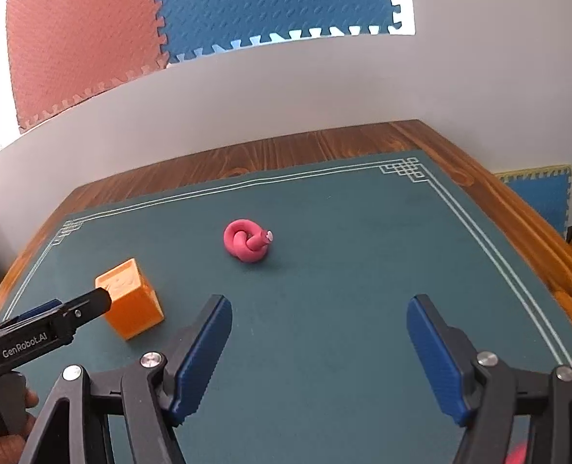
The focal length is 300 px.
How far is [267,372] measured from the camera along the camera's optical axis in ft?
0.734

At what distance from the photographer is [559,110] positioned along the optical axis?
601mm

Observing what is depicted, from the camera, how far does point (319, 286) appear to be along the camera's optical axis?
0.289 m

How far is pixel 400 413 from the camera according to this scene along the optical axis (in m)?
0.172

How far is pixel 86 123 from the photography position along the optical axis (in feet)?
2.051

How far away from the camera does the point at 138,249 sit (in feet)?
1.309

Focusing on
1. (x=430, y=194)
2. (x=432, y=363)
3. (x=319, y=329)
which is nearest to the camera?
(x=432, y=363)

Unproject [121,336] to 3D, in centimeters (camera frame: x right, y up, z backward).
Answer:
(-18.1, -11.3, -27.3)

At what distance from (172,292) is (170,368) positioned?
26.6 centimetres

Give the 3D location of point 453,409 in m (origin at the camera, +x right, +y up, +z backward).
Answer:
(0.042, -0.048, -0.059)

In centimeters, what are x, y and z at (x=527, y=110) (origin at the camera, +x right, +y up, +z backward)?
(71.3, 36.4, -61.8)

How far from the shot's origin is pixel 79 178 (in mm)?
709

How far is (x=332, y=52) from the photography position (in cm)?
57.0

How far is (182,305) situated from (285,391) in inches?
5.85

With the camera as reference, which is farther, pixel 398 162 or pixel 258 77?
pixel 258 77

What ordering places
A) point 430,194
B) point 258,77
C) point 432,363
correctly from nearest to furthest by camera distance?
point 432,363
point 430,194
point 258,77

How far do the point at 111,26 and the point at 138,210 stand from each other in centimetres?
49.0

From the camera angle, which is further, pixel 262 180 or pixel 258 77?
pixel 258 77

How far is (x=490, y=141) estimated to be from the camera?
2.247 feet

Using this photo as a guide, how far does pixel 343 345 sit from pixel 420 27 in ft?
2.269

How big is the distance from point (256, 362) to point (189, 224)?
0.254m

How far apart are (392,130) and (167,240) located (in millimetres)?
512

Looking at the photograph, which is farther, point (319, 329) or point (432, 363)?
point (319, 329)
